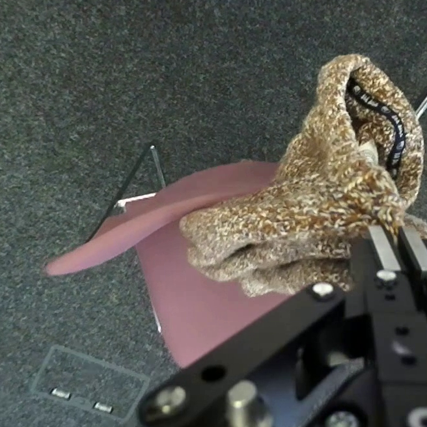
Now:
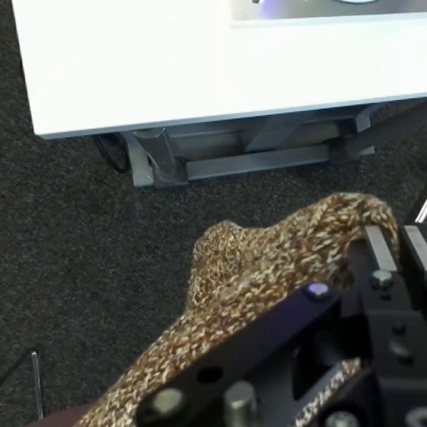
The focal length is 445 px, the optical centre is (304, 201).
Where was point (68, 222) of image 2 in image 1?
[158, 32]
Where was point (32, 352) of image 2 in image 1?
[151, 146]
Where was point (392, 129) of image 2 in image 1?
out of view
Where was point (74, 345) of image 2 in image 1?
[182, 140]
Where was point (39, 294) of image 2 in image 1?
[147, 99]
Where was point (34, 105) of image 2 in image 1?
out of view
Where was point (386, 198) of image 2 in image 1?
out of view
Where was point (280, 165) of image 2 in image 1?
out of view
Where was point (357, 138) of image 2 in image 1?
out of view
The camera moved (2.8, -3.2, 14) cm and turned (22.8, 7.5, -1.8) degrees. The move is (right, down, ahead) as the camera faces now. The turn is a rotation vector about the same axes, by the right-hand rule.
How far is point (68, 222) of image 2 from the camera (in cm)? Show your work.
Match in image 1: (158, 32)
Lens distortion: small
Without the rotation = (158, 32) rotated by (-22.8, -7.5, 1.8) degrees = (105, 208)
Disparity in x = 105 − 68 = 37 px
Pixels from centre = 105 − 304 = -199 px
Depth = (focal length × move right − pixels from centre × move ahead) ÷ disparity = (445 × 2.8 − (-199) × 14) ÷ 37 = (1246 − (-2786)) ÷ 37 = 4032 ÷ 37 = 109.0 cm
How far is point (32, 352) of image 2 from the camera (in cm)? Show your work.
Match in image 1: (151, 146)
Lens distortion: small
Without the rotation = (151, 146) rotated by (-22.8, -7.5, 1.8) degrees = (75, 322)
Disparity in x = 75 − 32 = 43 px
Pixels from centre = 75 − 304 = -229 px
Depth = (focal length × move right − pixels from centre × move ahead) ÷ disparity = (445 × 2.8 − (-229) × 14) ÷ 43 = (1246 − (-3206)) ÷ 43 = 4452 ÷ 43 = 103.5 cm
